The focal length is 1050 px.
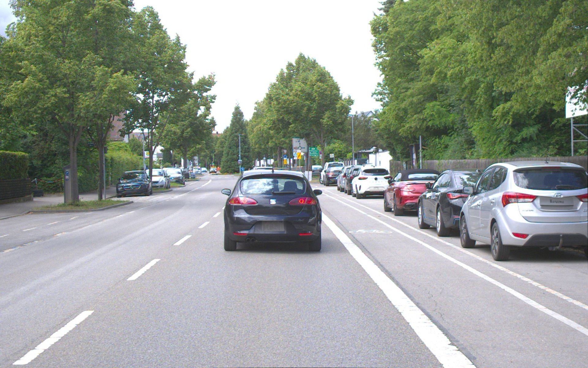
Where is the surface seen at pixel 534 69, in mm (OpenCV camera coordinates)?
(5781, -2618, 24975)

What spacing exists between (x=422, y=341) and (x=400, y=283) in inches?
172

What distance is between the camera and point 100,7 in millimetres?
41344

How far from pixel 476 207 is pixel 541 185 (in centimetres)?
286

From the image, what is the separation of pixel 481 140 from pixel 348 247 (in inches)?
1119

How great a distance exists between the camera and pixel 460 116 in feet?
173

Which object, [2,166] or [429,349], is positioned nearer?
[429,349]

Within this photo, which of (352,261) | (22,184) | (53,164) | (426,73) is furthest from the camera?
(53,164)

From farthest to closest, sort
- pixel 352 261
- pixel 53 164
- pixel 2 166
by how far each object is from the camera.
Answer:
pixel 53 164 → pixel 2 166 → pixel 352 261

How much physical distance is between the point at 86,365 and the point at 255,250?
9446 mm

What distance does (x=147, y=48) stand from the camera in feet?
133

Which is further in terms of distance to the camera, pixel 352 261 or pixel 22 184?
pixel 22 184

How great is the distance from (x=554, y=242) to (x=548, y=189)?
0.82 meters

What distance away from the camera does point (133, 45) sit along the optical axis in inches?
1572

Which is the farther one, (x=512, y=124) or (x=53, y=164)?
(x=53, y=164)

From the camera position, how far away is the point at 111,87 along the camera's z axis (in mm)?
38309

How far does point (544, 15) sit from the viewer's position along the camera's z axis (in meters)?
23.4

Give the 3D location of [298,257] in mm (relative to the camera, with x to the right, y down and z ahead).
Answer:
(100, 1275, 17425)

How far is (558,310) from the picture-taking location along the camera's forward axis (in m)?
11.3

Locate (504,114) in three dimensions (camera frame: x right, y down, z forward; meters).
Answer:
(7.57, -2.32, 37.45)

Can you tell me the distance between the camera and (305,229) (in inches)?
688

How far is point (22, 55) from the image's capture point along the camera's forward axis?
133ft

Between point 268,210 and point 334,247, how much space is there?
2.48 metres
